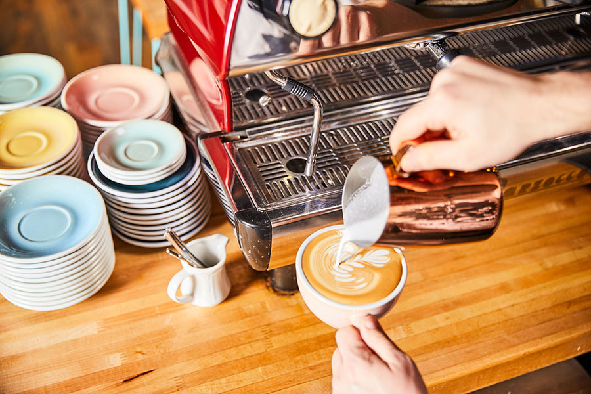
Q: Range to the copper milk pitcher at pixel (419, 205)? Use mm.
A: 740 mm
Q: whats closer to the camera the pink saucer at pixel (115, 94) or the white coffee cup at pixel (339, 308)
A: the white coffee cup
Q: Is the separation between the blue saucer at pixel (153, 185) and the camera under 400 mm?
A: no
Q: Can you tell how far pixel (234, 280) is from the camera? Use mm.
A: 985 mm
